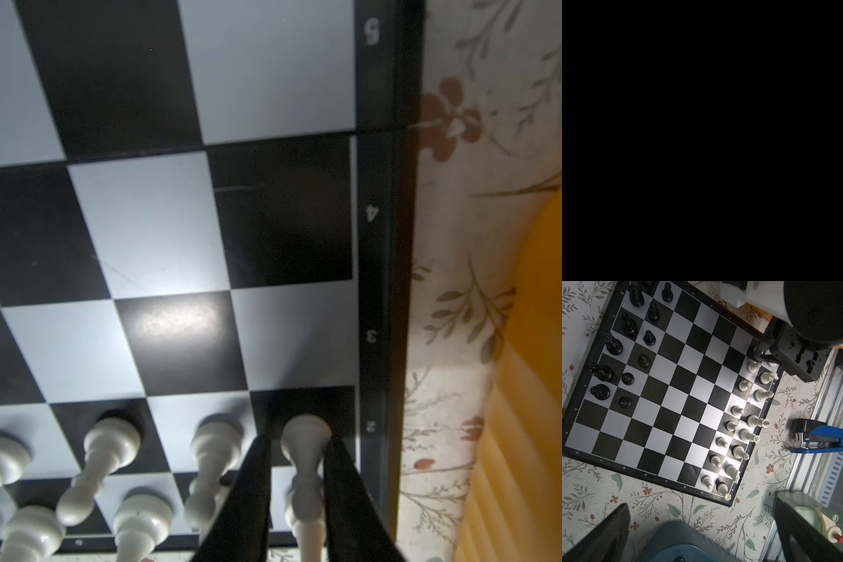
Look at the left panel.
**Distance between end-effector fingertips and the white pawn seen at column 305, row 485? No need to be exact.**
Close to 1 cm.

